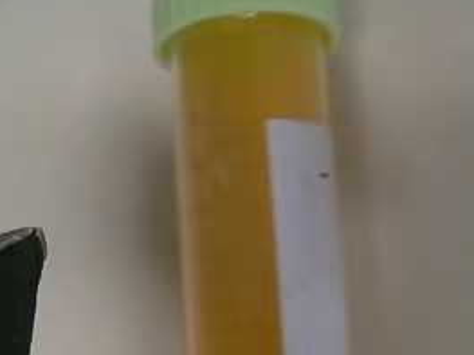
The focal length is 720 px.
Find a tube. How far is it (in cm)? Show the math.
Pixel: (264, 303)
Edge pixels: (183, 257), (342, 250)
Span in pixels = √((342 - 183)² + (257 - 250)²) = 159 px
Actual span ≈ 2.7 cm
Distance = focal length × actual span / span in pixels = 720 × 2.7 / 159 = 12.2 cm
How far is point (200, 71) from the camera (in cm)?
12.7
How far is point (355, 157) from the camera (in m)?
0.14
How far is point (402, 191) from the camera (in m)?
0.14
